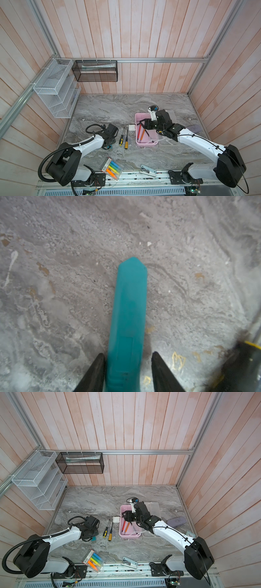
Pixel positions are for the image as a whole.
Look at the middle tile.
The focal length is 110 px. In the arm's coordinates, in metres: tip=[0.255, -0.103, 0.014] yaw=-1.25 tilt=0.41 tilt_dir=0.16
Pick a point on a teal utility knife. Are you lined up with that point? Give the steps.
Teal utility knife: at (129, 304)
Going straight down, the gripper lands at: (127, 360)
Gap right in the image ≈ 0.002 m
Gap up in the image ≈ 0.045 m
Image right, in the arm's axes = (cos(yaw), sin(yaw)) = (cos(-1.25), sin(-1.25)) = (0.315, -0.949)
Image up, in the arm's axes = (-sin(yaw), cos(yaw)) = (0.949, 0.315)
Move = gap right * image right + gap up * image up = 0.002 * (0.315, -0.949) + 0.045 * (0.949, 0.315) = (0.043, 0.012) m
Goal = tip + move = (0.255, -0.103) + (0.043, 0.012) = (0.298, -0.091) m
Length of the move = sqrt(0.043^2 + 0.012^2) = 0.045 m
Lined up (within 0.02 m)? 0.045 >= 0.02, so no
